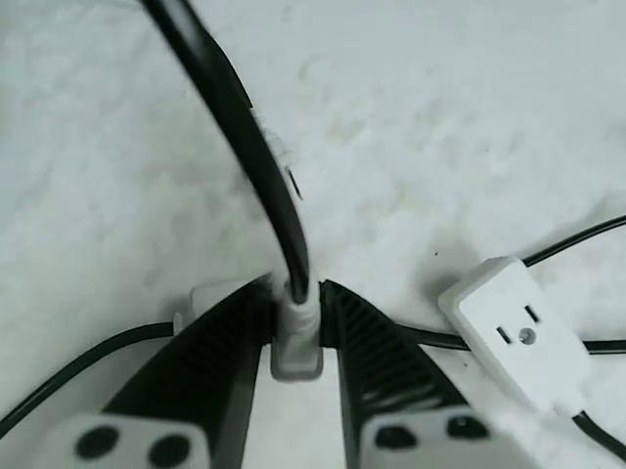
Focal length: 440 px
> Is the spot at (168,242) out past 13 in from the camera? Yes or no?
No
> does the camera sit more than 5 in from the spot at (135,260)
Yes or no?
Yes
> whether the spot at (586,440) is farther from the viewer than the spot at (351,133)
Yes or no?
No
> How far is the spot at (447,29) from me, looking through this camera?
Its depth is about 9.0 in.
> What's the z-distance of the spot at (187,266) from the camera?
7.3 in from the camera.
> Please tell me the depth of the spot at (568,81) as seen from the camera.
I'd say 8.5 in.
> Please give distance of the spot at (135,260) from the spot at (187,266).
Around 0.9 in, point to point.
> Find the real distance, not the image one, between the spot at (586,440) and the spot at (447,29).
About 7.6 in apart.
